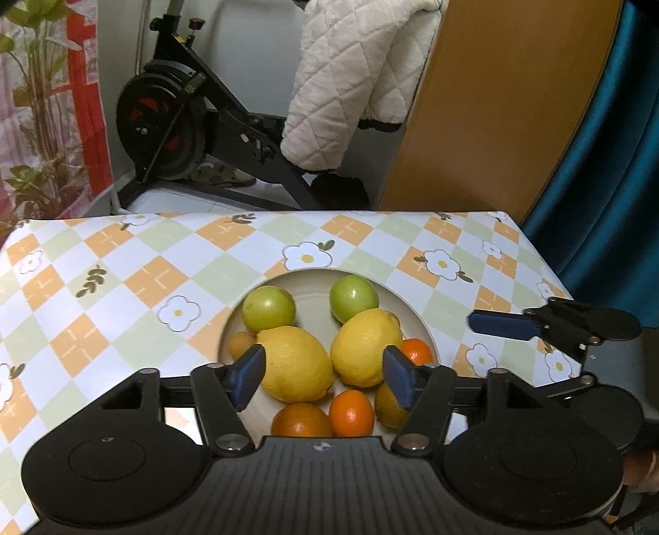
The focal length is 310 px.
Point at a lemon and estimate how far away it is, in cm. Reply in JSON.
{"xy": [362, 338], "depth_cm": 23.1}
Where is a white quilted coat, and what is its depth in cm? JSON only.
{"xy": [365, 51], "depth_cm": 51.0}
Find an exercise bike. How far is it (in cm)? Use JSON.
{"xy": [168, 129], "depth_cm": 91.9}
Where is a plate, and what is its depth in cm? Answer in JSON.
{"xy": [309, 287], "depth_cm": 31.0}
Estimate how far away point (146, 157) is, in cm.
103.2
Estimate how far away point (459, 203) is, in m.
0.596
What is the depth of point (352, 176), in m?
1.263
